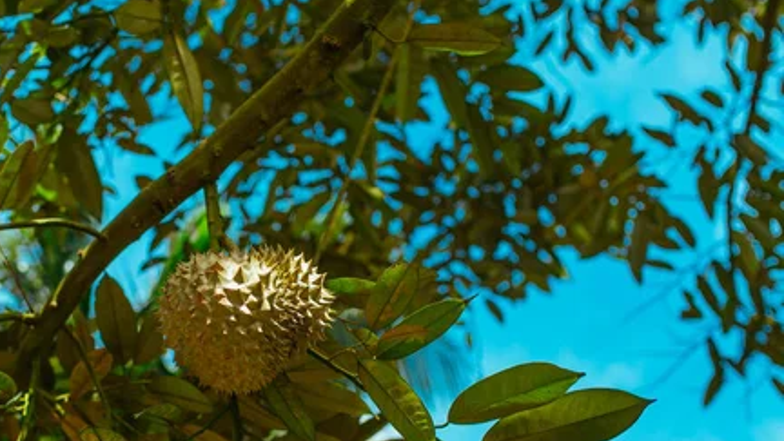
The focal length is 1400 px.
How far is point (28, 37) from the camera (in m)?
1.58
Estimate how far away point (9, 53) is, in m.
1.57
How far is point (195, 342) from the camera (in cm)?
128.4
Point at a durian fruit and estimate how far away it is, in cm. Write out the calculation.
Position in the image: (244, 314)
Edge pixels: (164, 336), (329, 293)
Span in the image = √((329 − 164)² + (336 − 293)²) = 171 px
Real span ≈ 15.6 cm
Distance from the camera = focal length × real span / span in the image = 1400 × 15.6 / 171 = 127.7 cm
